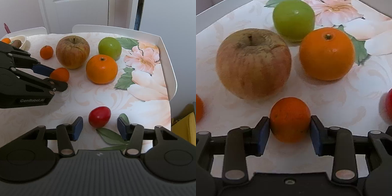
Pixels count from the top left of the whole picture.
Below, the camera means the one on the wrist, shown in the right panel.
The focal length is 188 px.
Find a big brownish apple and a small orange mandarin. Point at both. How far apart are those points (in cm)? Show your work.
Big brownish apple: at (253, 63), depth ~ 14.5 cm
Small orange mandarin: at (290, 119), depth ~ 13.9 cm
Offset in the image plane ~ 5.2 cm
Depth offset = 14.5 - 13.9 = 0.6 cm
Total distance = sqrt(offset in the image plane**2 + depth offset**2) = sqrt(5.2**2 + 0.6**2) = 5.2 cm
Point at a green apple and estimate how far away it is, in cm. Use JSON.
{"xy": [293, 19], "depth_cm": 20.3}
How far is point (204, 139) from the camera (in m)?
0.088
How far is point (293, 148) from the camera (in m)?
0.159
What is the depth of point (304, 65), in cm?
18.5
